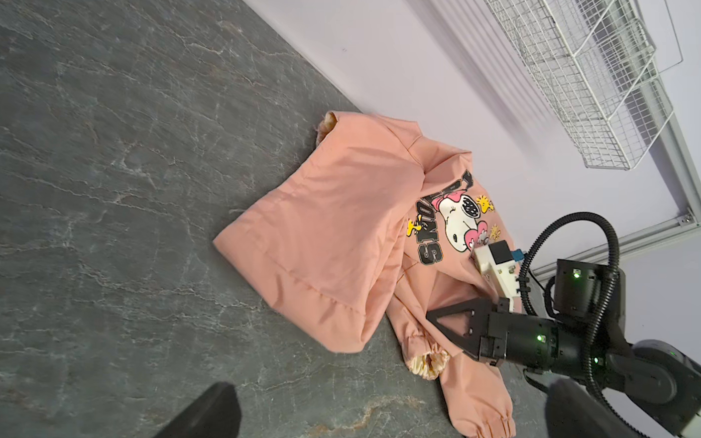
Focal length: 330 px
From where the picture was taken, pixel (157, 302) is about 0.279 m away.
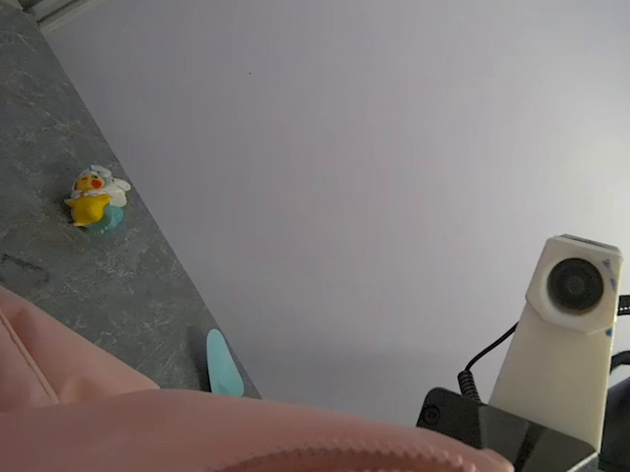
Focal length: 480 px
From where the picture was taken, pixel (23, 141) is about 0.590 m away.
